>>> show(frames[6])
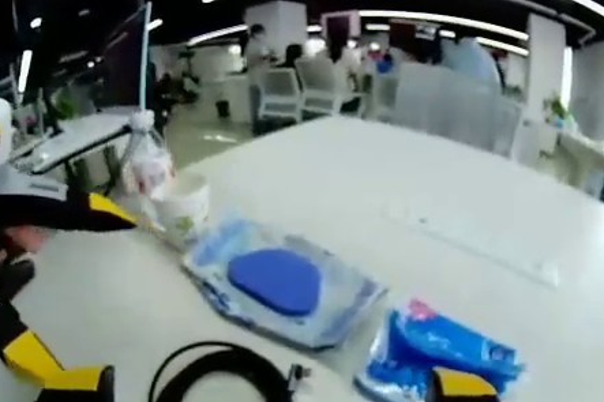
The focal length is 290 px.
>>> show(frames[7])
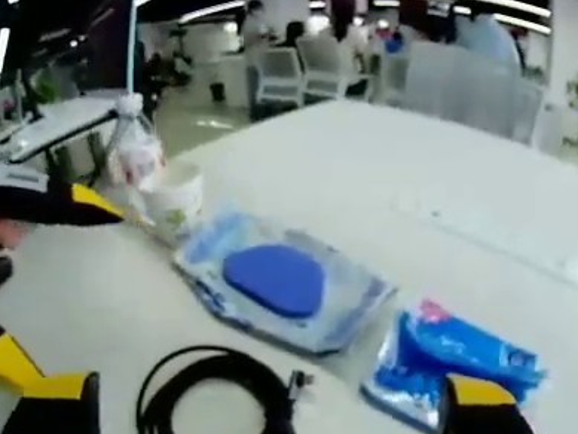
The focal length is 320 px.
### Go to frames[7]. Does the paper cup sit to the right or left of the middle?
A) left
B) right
A

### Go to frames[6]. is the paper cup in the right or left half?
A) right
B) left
B

